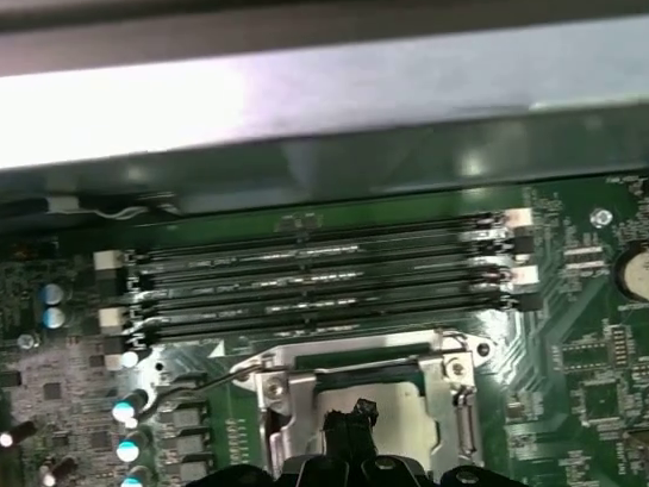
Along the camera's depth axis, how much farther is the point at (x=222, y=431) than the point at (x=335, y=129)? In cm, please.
14.8 cm
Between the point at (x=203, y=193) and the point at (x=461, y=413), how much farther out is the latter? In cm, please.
3.0 cm
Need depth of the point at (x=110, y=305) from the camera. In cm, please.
16.8 cm
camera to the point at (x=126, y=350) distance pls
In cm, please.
16.7 cm
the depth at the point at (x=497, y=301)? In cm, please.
18.2 cm
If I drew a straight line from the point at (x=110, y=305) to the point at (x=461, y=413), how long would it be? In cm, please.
13.7 cm
